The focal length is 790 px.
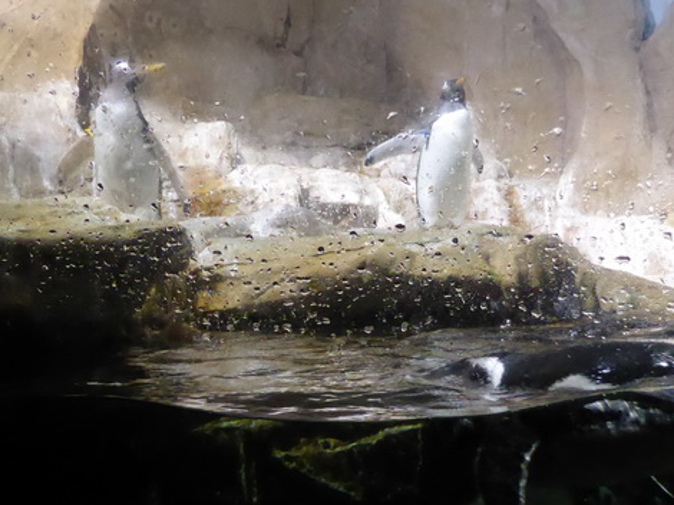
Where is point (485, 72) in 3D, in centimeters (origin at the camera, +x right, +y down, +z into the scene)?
(140, -167, 743)

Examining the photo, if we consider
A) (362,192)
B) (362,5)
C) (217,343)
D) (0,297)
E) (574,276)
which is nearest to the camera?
(0,297)

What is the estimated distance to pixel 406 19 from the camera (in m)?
5.91

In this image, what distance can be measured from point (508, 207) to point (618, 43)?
1.80m

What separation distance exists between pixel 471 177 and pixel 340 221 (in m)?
1.25

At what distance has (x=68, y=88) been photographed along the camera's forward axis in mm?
8451

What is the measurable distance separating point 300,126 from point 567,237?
2.62 m

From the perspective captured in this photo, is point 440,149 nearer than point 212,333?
No

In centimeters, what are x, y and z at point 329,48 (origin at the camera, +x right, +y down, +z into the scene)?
(-3, -142, 577)

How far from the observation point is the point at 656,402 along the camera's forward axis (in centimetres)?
245

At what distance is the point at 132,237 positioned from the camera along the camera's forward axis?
324cm

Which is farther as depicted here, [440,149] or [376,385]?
[440,149]

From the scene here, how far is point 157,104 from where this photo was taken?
717 cm

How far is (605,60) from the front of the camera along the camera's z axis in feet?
25.7

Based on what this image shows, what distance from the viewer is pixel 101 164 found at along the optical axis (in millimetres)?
7735

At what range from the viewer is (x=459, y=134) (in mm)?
7003

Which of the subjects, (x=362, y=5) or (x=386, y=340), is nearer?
(x=386, y=340)

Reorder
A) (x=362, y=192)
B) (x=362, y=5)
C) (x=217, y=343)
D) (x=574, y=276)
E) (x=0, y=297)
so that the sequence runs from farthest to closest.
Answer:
(x=362, y=192)
(x=362, y=5)
(x=574, y=276)
(x=217, y=343)
(x=0, y=297)

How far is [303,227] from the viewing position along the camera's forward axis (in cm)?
650

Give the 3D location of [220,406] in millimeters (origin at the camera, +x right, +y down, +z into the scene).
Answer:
(-379, 517, 2693)

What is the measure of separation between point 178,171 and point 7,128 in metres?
1.44

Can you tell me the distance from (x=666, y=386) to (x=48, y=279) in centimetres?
210

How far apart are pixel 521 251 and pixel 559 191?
1928 mm
